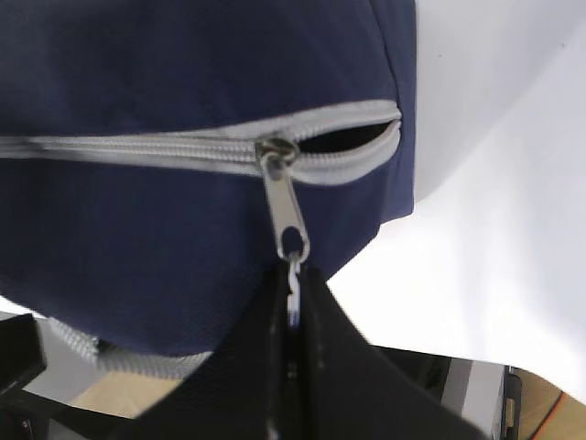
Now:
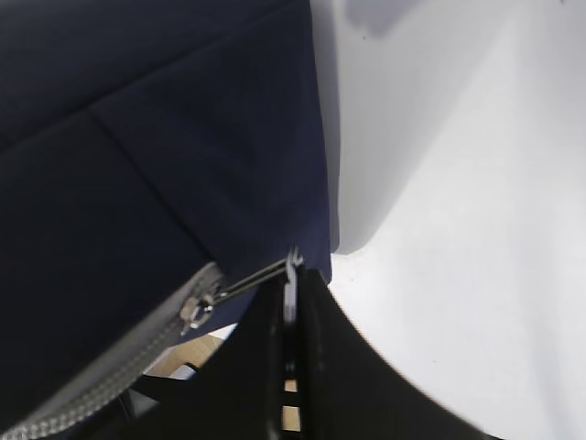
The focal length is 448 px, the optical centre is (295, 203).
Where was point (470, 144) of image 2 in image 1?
[504, 122]
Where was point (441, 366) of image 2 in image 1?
[454, 301]
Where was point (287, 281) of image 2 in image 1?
on the gripper
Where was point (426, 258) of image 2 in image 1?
[458, 208]
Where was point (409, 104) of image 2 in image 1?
[467, 95]
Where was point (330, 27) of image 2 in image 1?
[421, 41]
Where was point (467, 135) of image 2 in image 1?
[504, 116]
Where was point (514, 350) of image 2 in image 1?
[513, 276]
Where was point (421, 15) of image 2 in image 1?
[486, 40]
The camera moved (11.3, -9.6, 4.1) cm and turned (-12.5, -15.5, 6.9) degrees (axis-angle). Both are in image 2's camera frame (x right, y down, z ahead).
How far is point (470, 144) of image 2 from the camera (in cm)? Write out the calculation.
Match in image 1: (504, 122)
Lens distortion: small
Corrected for the turn = (504, 122) rotated by (12.5, 15.5, -6.9) degrees = (683, -55)
Shift in x = 683 - 470 = 213 px
Pixels from centre = 683 - 295 = 388 px
Depth = (focal length × move right - pixels from centre × move ahead) / shift = (448 × 11.3 - 388 × 4.1) / 213 = (5062.4 - 1590.8) / 213 = 3471.6 / 213 = 16.3 cm
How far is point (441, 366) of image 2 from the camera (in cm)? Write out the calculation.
Match in image 1: (454, 301)
Lens distortion: small
Corrected for the turn = (454, 301) rotated by (12.5, 15.5, -6.9) degrees = (610, 178)
Shift in y = 178 - 366 = -188 px
Pixels from centre = 178 - 203 = -25 px
Depth = (focal length × move down - pixels from centre × move ahead) / shift = (448 × (-9.6) - (-25) × 4.1) / (-188) = (-4300.8 - (-102.5)) / (-188) = -4198.3 / (-188) = 22.3 cm
